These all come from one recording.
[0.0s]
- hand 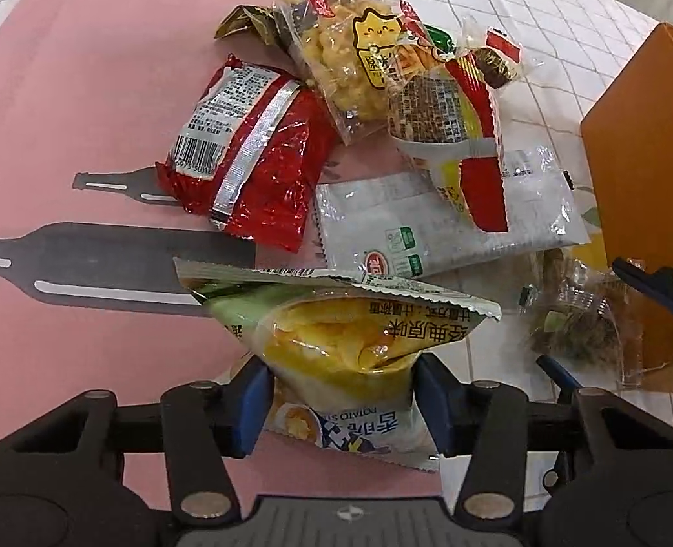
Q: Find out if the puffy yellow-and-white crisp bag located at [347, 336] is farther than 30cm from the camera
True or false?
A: False
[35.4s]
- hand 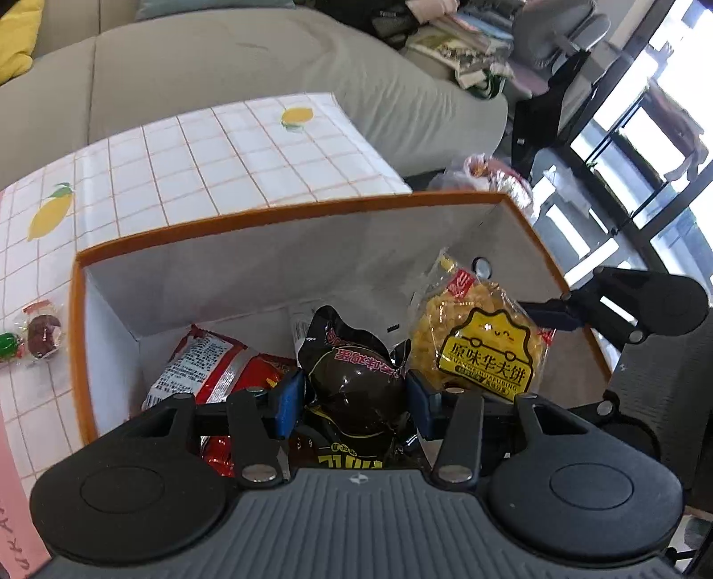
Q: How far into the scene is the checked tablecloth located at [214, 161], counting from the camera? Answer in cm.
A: 31.6cm
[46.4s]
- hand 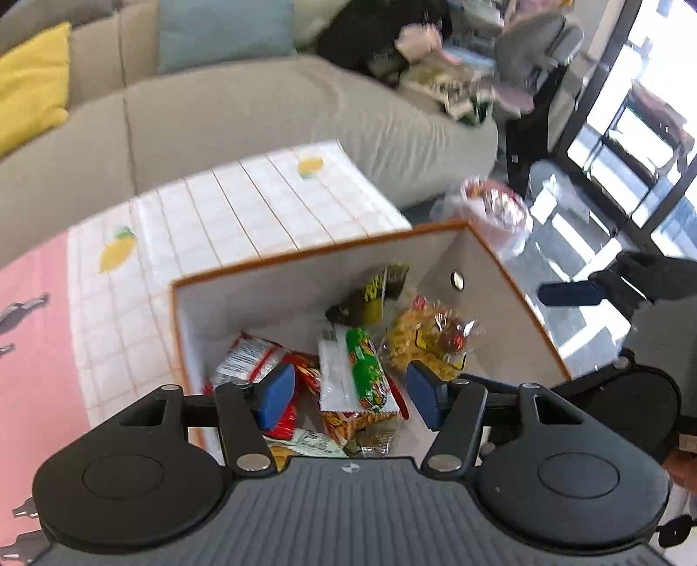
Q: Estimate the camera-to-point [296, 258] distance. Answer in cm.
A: 26.2cm
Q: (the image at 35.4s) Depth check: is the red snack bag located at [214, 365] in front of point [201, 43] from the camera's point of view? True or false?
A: True
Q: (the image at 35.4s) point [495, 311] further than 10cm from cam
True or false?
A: True
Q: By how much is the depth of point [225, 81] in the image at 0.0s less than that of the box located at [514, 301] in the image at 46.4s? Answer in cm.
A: 4.5cm
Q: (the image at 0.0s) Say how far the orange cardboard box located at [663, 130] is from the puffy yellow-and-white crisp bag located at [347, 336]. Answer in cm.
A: 24.0cm
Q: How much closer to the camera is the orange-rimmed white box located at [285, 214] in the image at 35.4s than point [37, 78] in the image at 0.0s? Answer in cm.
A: 7.9cm
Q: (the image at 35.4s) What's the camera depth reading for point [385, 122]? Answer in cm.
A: 60.0cm
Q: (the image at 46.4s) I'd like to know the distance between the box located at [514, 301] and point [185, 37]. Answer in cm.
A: 104.1cm
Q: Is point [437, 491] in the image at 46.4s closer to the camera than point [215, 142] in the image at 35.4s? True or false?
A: True
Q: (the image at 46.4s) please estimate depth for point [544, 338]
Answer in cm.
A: 25.9cm
